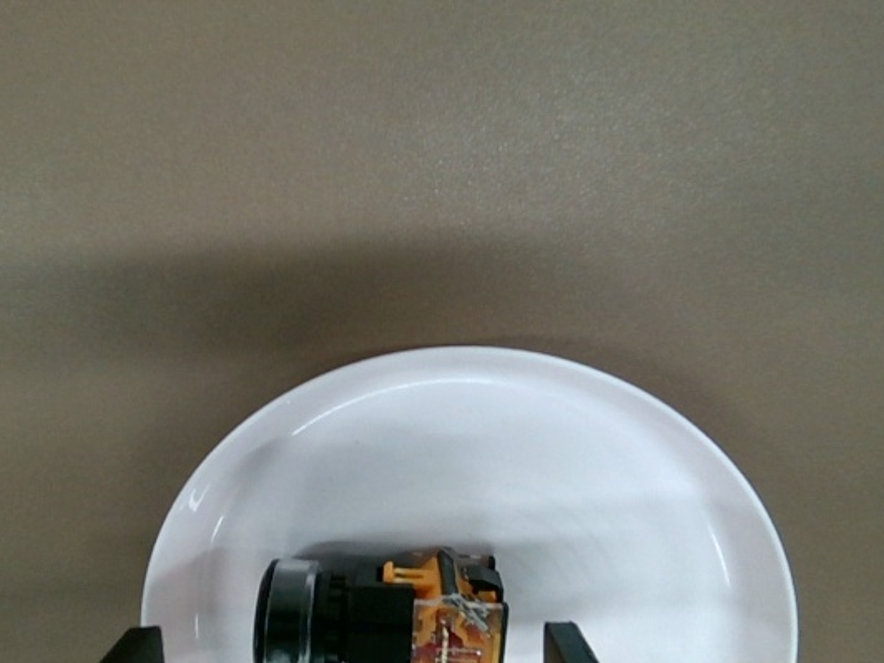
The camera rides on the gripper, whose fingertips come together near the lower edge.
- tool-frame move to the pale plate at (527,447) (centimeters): right 4.8, up 4.4, forward 2.3
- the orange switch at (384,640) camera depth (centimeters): 16.9
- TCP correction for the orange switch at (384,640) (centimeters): right 0.8, down 0.4
